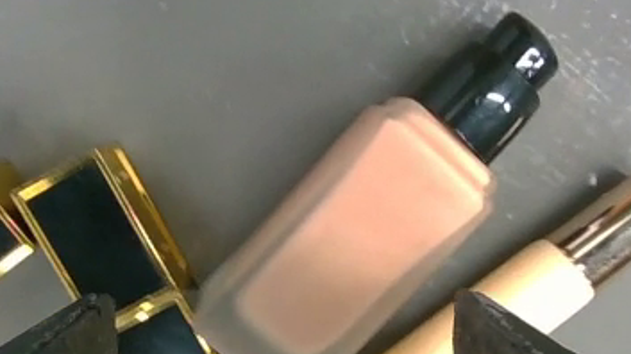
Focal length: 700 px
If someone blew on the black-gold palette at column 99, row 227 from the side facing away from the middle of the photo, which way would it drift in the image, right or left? right
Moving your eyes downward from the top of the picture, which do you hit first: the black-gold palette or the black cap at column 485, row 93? the black cap
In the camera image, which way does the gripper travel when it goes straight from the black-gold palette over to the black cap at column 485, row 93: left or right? right
